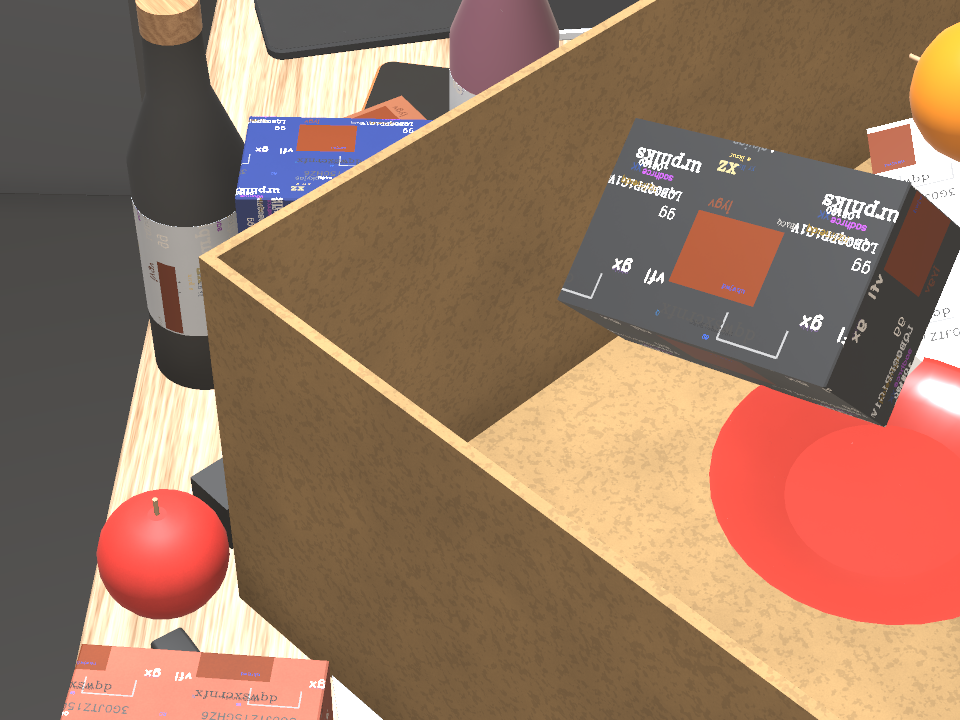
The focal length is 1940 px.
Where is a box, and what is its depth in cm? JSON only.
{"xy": [765, 266], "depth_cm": 84.7}
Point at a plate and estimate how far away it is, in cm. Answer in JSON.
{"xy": [848, 500], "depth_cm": 86.6}
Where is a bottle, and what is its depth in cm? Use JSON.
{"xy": [180, 184], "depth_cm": 95.6}
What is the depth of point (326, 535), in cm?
84.1
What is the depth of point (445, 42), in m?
1.292
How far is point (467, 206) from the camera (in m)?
0.911
